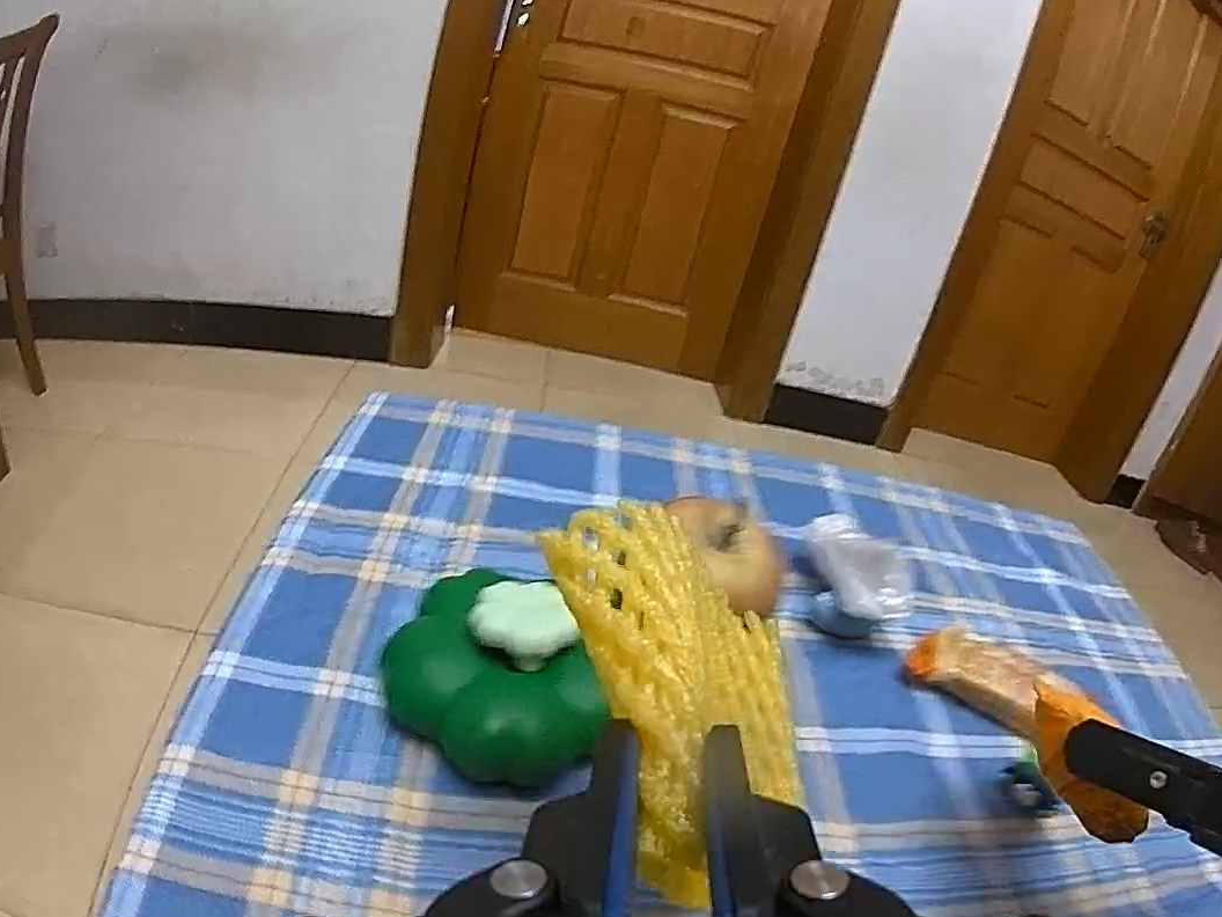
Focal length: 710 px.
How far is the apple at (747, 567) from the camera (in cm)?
28.4
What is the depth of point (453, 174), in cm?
145.8
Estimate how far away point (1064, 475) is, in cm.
229.7
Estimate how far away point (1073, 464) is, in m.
2.260
